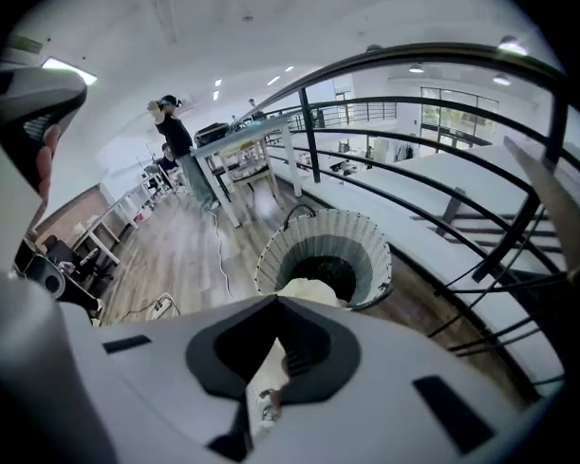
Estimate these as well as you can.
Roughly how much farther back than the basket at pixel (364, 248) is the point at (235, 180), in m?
0.527 m
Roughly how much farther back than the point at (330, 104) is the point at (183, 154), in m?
0.549 m
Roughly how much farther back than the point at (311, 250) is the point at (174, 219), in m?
1.225 m
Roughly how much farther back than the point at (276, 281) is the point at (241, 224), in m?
0.864 m
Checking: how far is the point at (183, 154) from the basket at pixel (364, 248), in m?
1.943 m
